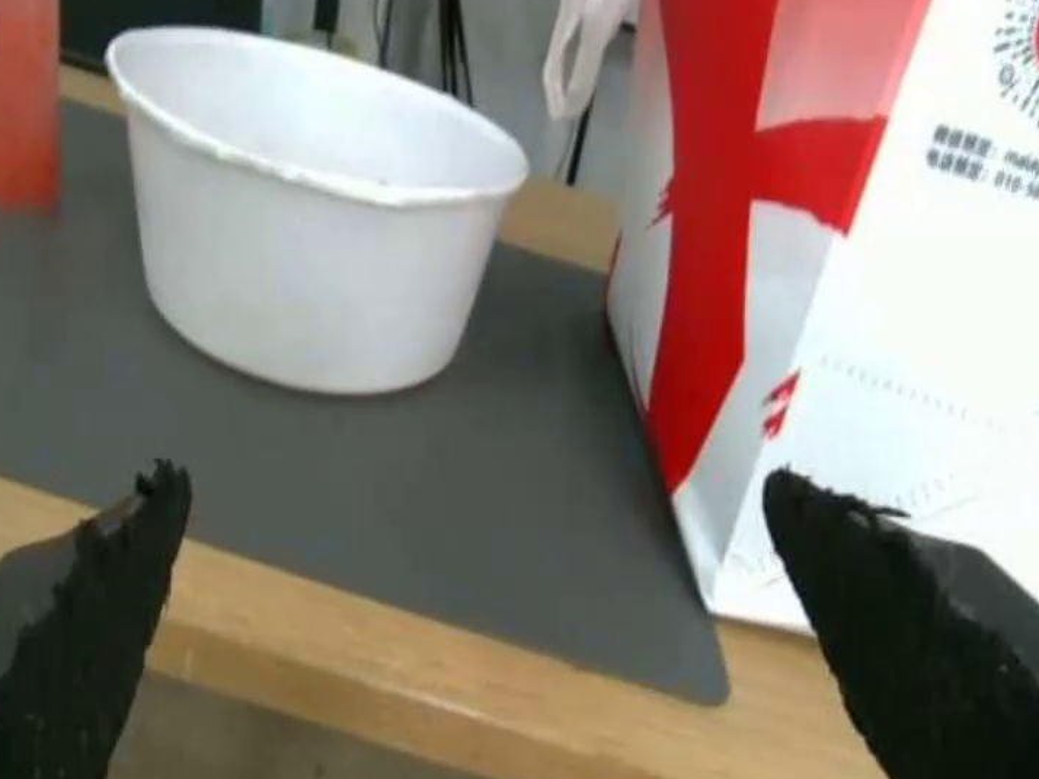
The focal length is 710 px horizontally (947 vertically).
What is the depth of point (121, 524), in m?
0.10
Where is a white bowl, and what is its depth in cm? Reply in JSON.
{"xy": [322, 197], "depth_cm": 30.3}
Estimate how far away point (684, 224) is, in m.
0.33
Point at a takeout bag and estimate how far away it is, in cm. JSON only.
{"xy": [866, 287], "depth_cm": 26.4}
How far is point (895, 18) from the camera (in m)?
0.24
